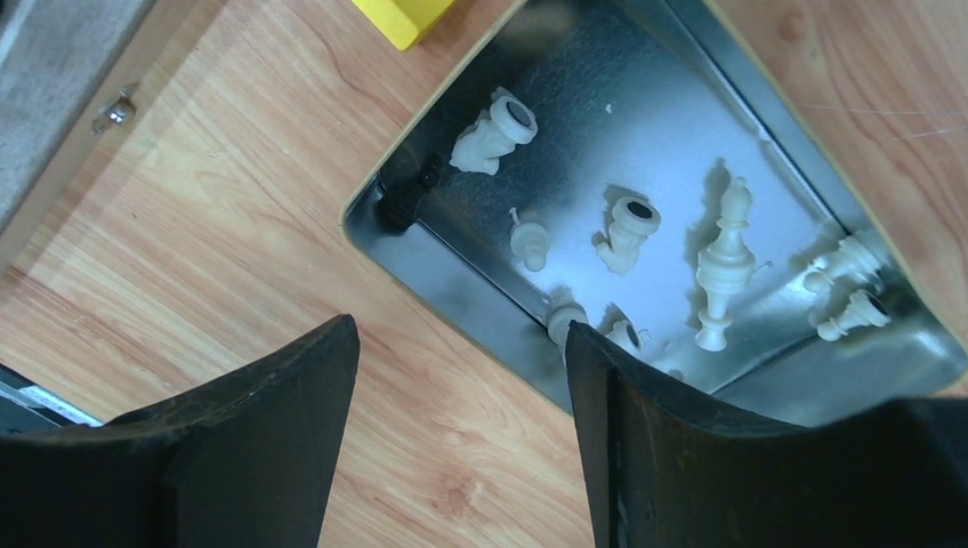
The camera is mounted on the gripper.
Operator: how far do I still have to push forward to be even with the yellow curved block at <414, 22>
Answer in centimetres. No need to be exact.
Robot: 6 centimetres
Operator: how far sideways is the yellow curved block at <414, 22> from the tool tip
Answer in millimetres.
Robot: Left 13 millimetres
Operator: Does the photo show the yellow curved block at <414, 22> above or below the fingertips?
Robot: Above
